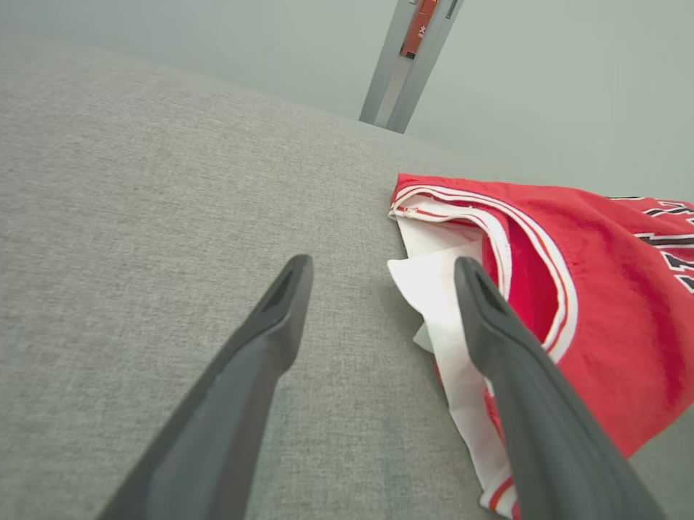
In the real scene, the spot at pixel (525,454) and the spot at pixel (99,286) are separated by 7 inches, point to point.
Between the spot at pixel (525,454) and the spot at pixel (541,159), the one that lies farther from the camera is the spot at pixel (541,159).
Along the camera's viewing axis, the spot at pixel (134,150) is 9 inches out.
